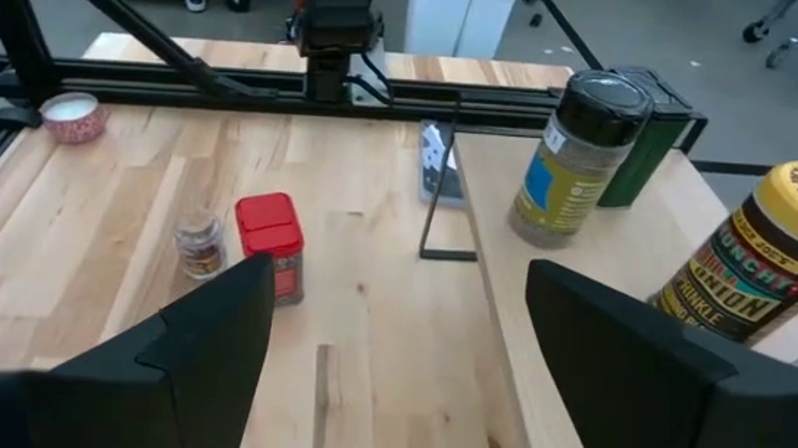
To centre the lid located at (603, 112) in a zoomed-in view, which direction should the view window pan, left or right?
right
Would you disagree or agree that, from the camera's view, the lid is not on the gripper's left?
agree
